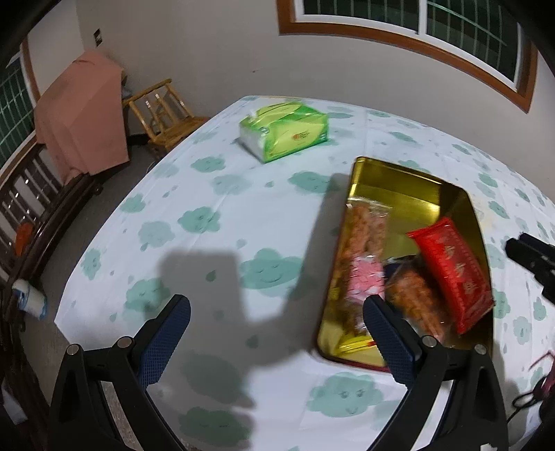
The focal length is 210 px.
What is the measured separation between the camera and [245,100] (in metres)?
0.539

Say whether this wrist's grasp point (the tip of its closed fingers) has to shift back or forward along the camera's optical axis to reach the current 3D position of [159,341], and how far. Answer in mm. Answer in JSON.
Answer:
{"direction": "back", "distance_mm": 62}

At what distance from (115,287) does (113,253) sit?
0.200 feet

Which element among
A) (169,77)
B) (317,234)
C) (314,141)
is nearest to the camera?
(317,234)

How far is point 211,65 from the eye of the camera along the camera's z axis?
3.334ft

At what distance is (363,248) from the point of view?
19.9cm

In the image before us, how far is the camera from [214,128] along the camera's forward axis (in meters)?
0.432

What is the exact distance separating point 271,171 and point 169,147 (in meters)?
1.085

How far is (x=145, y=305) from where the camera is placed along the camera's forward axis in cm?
20.1

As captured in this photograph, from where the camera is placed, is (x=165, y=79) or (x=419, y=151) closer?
(x=419, y=151)

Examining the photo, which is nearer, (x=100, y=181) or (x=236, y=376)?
(x=236, y=376)

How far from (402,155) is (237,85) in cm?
121.9

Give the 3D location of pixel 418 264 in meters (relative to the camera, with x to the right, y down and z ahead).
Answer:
(0.134, 0.027, 0.168)

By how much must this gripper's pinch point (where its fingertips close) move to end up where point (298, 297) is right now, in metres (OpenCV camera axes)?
(0.021, 0.025, 0.068)

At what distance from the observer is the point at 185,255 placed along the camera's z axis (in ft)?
0.779

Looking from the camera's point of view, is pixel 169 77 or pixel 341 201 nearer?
pixel 341 201

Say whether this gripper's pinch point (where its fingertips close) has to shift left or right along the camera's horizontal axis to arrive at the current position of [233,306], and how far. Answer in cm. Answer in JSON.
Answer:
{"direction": "left", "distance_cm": 4.1}

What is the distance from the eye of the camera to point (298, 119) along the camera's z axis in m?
0.308

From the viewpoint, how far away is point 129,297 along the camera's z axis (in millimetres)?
207

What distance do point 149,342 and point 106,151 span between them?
78.34 inches

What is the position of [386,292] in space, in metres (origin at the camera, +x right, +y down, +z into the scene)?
(0.094, 0.049, 0.161)

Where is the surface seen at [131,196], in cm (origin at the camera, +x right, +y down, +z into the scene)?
(-26.3, -7.2, 32.0)

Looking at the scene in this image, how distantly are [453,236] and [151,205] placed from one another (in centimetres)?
40.1

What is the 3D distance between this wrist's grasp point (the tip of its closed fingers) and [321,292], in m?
0.084

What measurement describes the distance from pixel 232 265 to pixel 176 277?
2.65 inches

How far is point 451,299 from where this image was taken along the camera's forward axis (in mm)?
128

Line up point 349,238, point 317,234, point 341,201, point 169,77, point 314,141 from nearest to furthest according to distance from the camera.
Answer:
point 349,238
point 317,234
point 341,201
point 314,141
point 169,77
